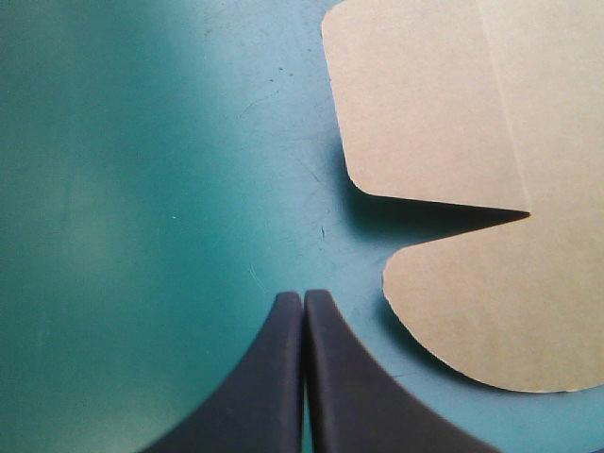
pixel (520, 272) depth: 25.2 centimetres
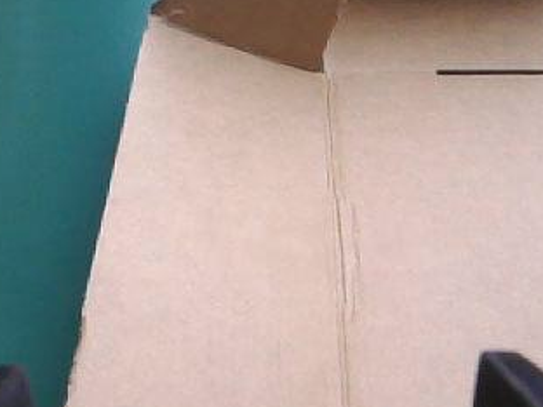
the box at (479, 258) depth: 35.8 centimetres
